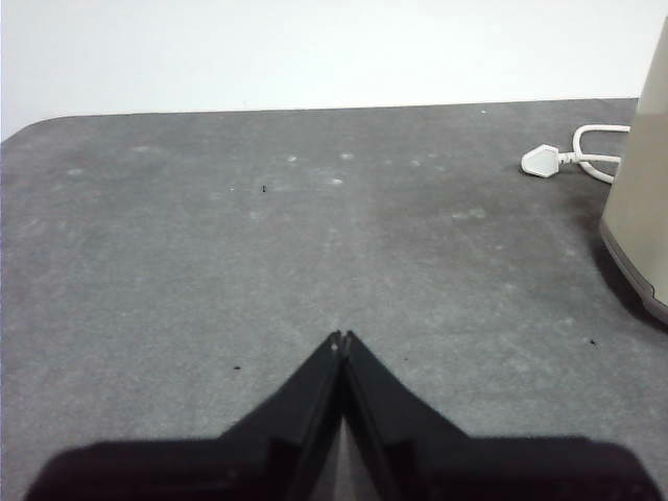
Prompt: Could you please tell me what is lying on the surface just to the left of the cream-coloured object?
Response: A white plug and its cable

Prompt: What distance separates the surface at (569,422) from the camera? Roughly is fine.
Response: ~10 inches

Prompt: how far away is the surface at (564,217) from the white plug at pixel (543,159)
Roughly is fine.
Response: ~4 inches

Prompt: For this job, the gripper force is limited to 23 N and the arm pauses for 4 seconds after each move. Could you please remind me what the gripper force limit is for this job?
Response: 23 N

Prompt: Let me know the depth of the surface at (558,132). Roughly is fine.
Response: ~24 inches

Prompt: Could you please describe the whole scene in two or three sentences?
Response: A mostly empty dark grey surface with a few small specks stretches in front of a plain white background. At the right edge, a cream-coloured object is partly in view, with a white plug and cable lying beside it. The dark fingers of a gripper are visible at the bottom.

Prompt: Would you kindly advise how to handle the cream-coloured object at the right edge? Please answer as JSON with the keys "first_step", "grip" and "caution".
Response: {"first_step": "move the camera right to see the whole object", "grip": "gentle and steady", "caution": "avoid snagging the cable beside it"}

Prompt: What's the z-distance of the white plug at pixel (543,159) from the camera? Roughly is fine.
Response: ~20 inches

